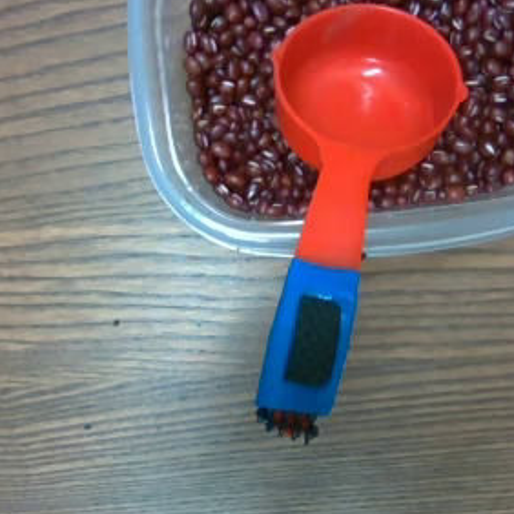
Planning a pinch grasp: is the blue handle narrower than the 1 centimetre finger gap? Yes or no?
no
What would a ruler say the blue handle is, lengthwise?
It's about 4.3 centimetres long.
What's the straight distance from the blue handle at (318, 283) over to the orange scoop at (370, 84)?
Estimated: 9.6 centimetres.
